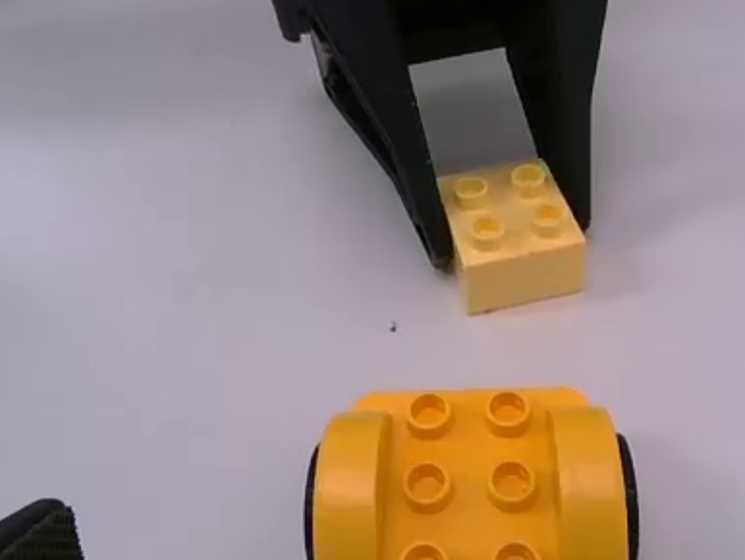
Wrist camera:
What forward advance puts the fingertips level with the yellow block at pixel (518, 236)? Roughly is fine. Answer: About 11 cm
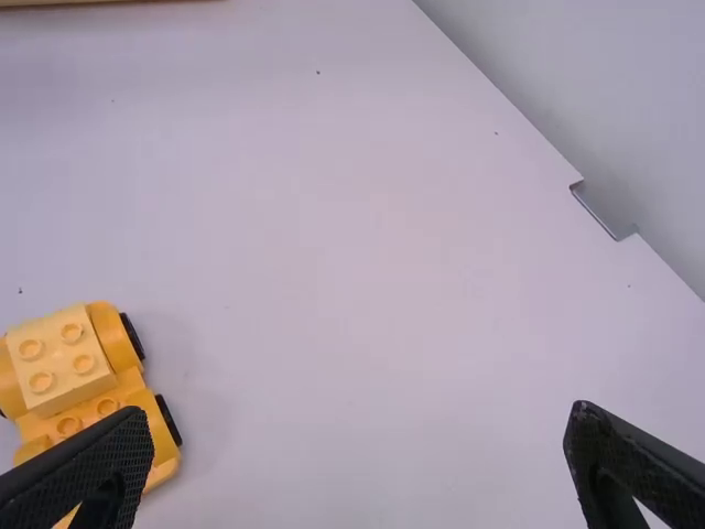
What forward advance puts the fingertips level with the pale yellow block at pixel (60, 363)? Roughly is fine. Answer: About 7 cm
